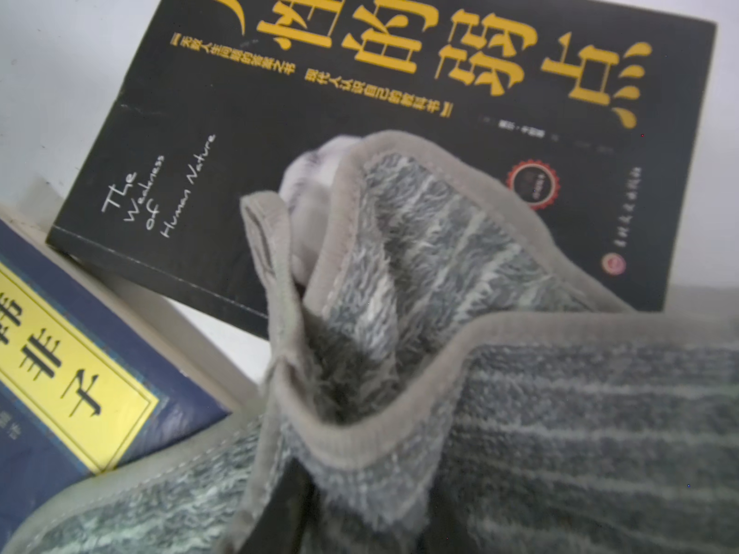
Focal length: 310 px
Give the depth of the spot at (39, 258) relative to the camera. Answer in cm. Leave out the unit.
11.1
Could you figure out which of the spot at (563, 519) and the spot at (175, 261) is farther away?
spot at (175, 261)
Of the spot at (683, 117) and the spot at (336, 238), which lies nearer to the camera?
spot at (336, 238)
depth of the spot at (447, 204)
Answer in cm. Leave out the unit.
9.9
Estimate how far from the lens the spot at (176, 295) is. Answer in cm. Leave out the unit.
11.1
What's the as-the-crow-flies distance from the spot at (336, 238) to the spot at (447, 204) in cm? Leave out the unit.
3.7
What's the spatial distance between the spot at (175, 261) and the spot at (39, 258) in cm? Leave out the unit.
5.3
